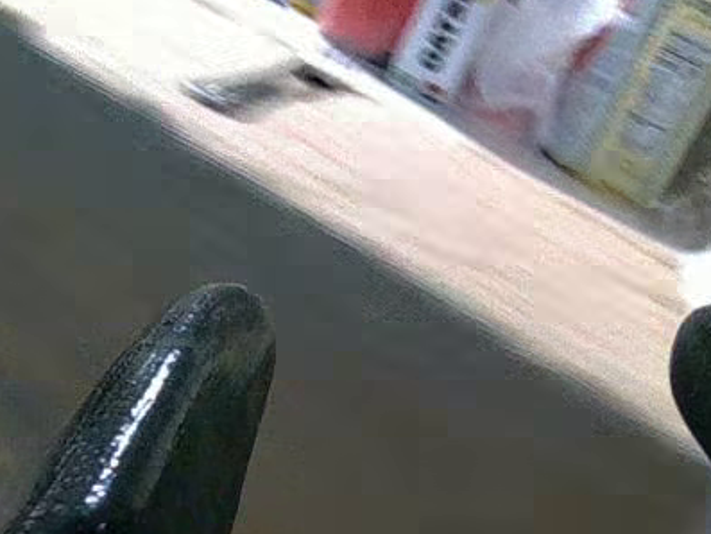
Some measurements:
Operator: delta depth the carton @ (686, 34) vs the point at (230, 267)?
Robot: 24.3 cm
Operator: delta depth the point at (493, 15) vs the point at (471, 341)?
Robot: 29.0 cm
Operator: delta depth the point at (366, 129) vs the point at (362, 210)?
Robot: 11.3 cm
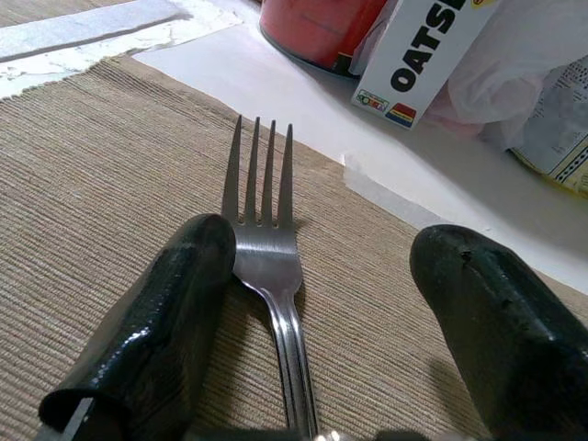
Operator: delta depth the point at (321, 106) vs the point at (213, 130)?
Robot: 6.2 cm
Operator: delta depth the point at (327, 269) vs the point at (218, 356)?
Robot: 3.3 cm
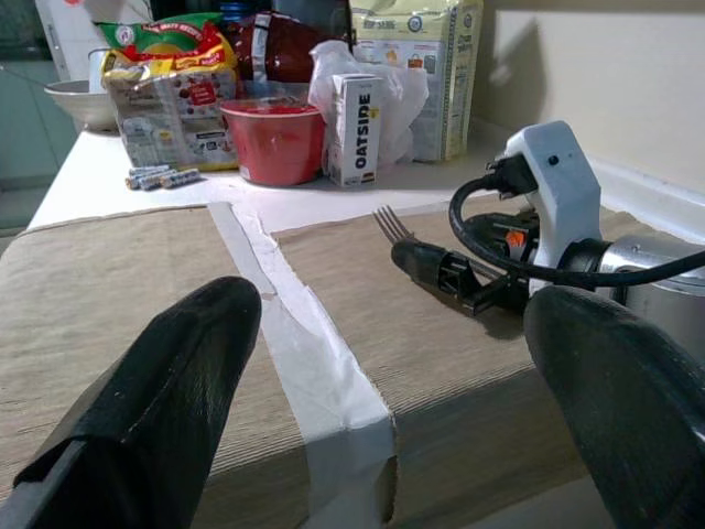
Operator: delta depth the point at (285, 73) vs the white tape strip @ (299, 332)?
Robot: 27.9 cm
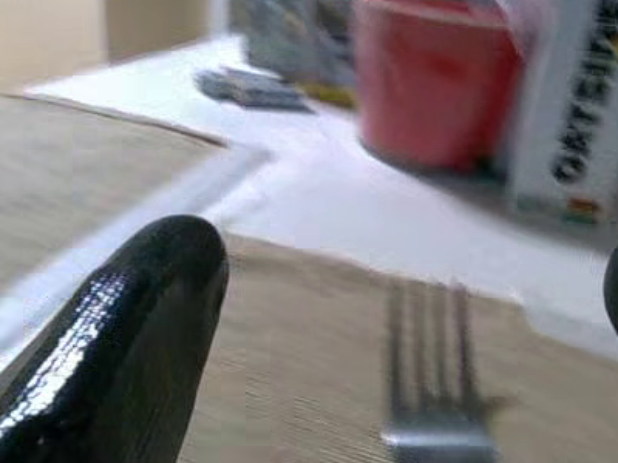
Operator: delta depth the silver fork @ (447, 457) vs the point at (119, 380)?
Robot: 8.6 cm
